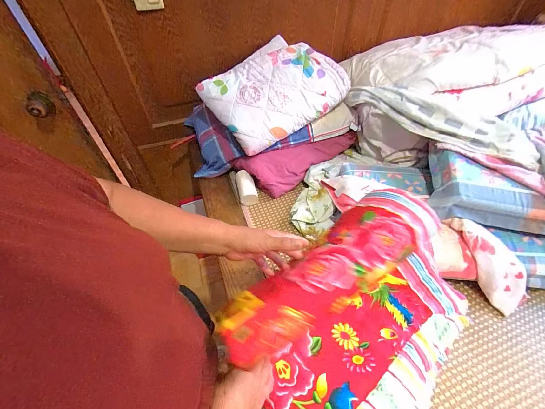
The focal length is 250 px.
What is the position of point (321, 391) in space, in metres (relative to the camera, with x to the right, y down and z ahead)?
(0.084, 0.319, 0.435)

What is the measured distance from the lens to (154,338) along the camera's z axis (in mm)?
227

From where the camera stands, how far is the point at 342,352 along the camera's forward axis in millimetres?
477

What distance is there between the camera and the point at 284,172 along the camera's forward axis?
2.869 feet

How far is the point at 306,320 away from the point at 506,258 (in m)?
0.545

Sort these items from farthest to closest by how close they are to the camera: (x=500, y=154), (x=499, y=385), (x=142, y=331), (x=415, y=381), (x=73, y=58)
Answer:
(x=73, y=58), (x=500, y=154), (x=499, y=385), (x=415, y=381), (x=142, y=331)

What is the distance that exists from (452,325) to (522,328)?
0.195 meters

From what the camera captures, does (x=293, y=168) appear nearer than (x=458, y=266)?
No

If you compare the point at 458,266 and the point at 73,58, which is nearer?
the point at 458,266

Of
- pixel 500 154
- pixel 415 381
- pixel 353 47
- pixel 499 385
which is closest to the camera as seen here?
pixel 415 381

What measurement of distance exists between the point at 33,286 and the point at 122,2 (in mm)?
955

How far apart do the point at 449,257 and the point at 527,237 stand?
0.199 metres

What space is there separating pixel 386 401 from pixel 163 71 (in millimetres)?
1178

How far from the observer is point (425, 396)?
45.1cm

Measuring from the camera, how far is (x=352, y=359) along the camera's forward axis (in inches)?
18.49

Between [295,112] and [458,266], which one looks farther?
[295,112]

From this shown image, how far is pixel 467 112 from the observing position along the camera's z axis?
0.850m

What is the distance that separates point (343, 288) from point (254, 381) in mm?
191

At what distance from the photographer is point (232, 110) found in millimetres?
833

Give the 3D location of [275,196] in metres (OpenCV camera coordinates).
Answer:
(0.009, -0.027, 0.873)

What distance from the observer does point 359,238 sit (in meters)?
0.466

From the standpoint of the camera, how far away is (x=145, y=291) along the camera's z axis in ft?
0.814

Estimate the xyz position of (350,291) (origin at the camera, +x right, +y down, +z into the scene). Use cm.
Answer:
(12.5, 13.9, 40.7)
